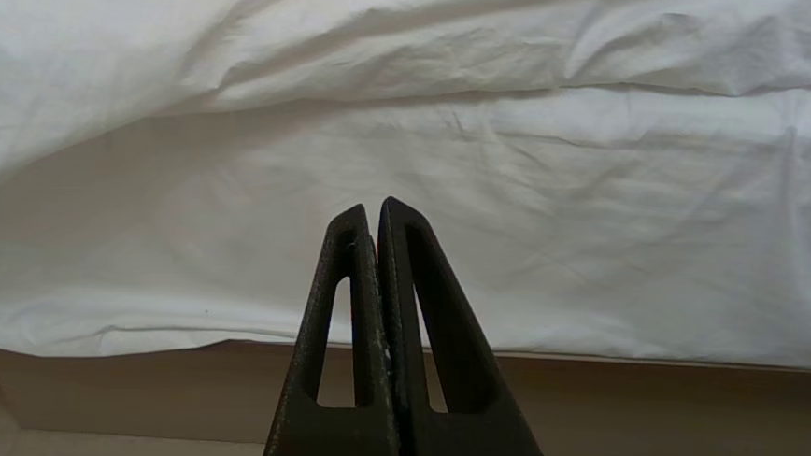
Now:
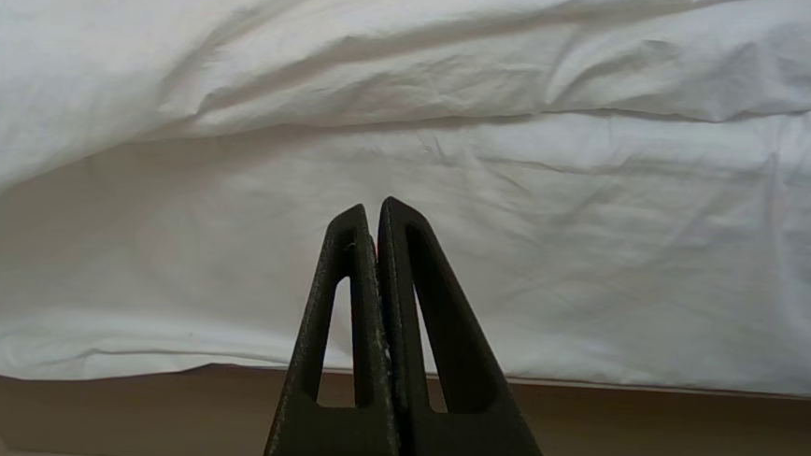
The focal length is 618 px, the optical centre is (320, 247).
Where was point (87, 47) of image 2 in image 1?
[109, 20]
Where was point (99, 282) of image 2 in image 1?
[115, 259]
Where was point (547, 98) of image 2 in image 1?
[567, 72]
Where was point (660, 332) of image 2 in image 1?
[673, 306]
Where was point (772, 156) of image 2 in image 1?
[789, 130]
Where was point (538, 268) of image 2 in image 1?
[554, 243]
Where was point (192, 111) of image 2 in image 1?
[214, 85]
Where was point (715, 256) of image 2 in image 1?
[729, 230]
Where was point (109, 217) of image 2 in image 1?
[127, 193]
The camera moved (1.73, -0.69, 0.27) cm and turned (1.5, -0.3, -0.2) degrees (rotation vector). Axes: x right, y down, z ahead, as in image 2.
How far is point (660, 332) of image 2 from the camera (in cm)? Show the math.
In image 1: (673, 306)
Lens distortion: small
With the camera's turn undone = (673, 306) rotated by (-1.5, 0.3, 0.2) degrees = (678, 324)
Disparity in x = 678 - 660 = 18 px
Pixels from centre = 678 - 320 = 358 px
Depth = (focal length * move right - pixels from centre * move ahead) / disparity = (618 * 1.73 - 358 * 0.27) / 18 = (1069.14 - 96.66) / 18 = 972.48 / 18 = 54.0 cm
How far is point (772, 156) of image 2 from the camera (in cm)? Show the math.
In image 1: (789, 130)
Lens distortion: small
With the camera's turn undone = (789, 130) rotated by (-1.5, 0.3, 0.2) degrees = (792, 148)
Disparity in x = 792 - 772 = 20 px
Pixels from centre = 792 - 320 = 472 px
Depth = (focal length * move right - pixels from centre * move ahead) / disparity = (618 * 1.73 - 472 * 0.27) / 20 = (1069.14 - 127.44) / 20 = 941.7 / 20 = 47.1 cm
